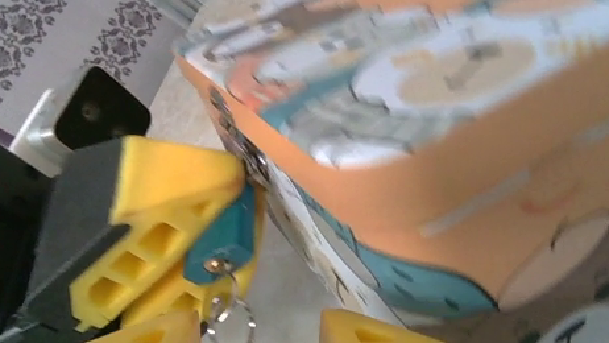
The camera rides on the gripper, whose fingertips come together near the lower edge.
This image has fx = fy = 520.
**Question:** Forward gap along the tool axis between gripper tips and the padlock at column 227, row 238 (m)?
**Answer:** ~0.051 metres

